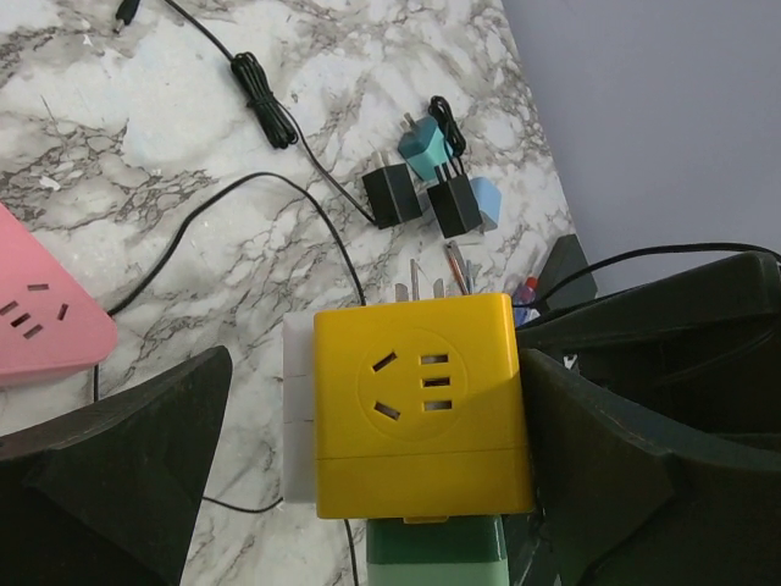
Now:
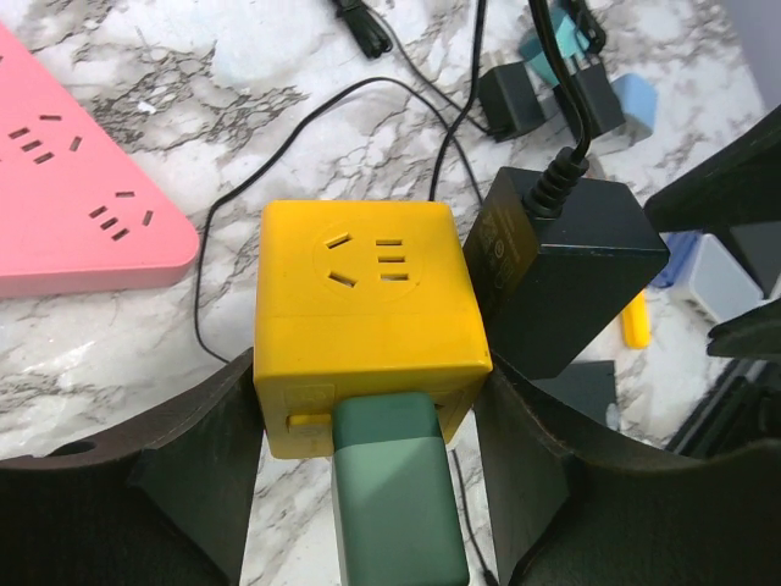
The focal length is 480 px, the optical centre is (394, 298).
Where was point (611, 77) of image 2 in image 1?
[468, 177]
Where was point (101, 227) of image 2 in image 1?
[12, 325]
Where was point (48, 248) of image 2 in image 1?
out of view
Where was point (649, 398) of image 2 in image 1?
hidden
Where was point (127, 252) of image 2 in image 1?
[39, 350]
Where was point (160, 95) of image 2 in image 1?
[66, 171]
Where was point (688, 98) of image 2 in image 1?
[519, 195]
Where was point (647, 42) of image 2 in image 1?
[491, 148]
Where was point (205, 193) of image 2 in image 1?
[112, 275]
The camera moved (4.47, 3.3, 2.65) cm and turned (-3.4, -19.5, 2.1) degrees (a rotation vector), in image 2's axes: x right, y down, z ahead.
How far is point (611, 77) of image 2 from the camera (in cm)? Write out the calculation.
Match in image 1: (468, 177)
Lens distortion: small
With the camera's turn undone = (468, 177) rotated by (3.4, 19.5, -2.1) degrees = (649, 123)
Parallax in y = 123 − 77 = 46 px
Pixels from centre = 123 − 298 = -175 px
Depth = (focal length × move down − pixels from centre × move ahead) / parallax = (480 × 3.3 − (-175) × 2.65) / 46 = (1584 − (-463.75)) / 46 = 2047.75 / 46 = 44.5 cm
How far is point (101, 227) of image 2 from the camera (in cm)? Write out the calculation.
Match in image 1: (12, 325)
Lens distortion: small
With the camera's turn undone = (12, 325) rotated by (3.4, 19.5, -2.1) degrees = (230, 303)
Parallax in x = 230 − 101 = 129 px
Pixels from centre = 230 − 394 = -164 px
Depth = (focal length × move right − pixels from centre × move ahead) / parallax = (480 × 4.47 − (-164) × 2.65) / 129 = (2145.6 − (-434.6)) / 129 = 2580.2 / 129 = 20.0 cm
